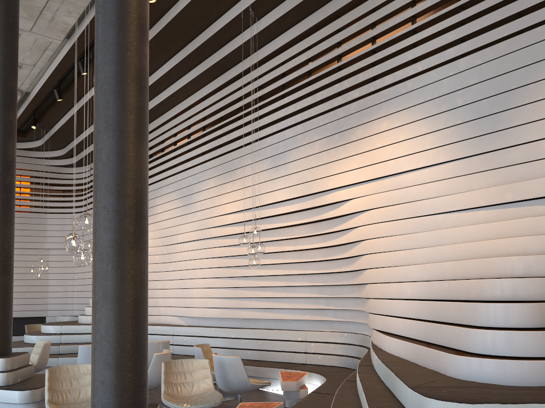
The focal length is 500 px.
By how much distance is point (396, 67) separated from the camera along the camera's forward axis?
242 inches

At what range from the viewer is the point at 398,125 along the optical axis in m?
5.97

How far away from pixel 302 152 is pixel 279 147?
0.53m

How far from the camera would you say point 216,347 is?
28.9ft

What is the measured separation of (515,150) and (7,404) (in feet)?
21.5

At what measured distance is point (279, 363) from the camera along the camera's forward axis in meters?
7.96

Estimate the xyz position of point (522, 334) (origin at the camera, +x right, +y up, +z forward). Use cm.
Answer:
(165, -87, 329)

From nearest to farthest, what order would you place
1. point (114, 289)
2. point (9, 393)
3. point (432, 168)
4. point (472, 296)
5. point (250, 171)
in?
point (114, 289), point (472, 296), point (432, 168), point (9, 393), point (250, 171)

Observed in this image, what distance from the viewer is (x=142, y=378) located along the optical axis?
3263 mm

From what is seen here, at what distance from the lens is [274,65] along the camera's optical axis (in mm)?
8113

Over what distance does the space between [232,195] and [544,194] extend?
5.07 meters

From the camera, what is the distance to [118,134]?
3.44m

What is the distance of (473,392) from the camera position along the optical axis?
2.94 metres

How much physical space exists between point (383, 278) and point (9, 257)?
5.03 meters

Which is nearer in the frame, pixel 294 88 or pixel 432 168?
pixel 432 168

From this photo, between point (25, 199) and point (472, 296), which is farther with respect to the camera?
point (25, 199)

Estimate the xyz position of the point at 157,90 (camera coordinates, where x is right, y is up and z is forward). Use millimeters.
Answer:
(-2306, 2259, 10303)

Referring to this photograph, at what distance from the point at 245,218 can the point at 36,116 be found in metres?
7.75

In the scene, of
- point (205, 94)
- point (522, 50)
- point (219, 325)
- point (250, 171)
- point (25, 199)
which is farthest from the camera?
point (25, 199)

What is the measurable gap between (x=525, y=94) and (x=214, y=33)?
4.95 m

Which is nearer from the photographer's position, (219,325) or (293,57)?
(293,57)

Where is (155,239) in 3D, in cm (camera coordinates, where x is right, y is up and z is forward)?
(-249, -75, 1064)

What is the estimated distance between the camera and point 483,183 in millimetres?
5057
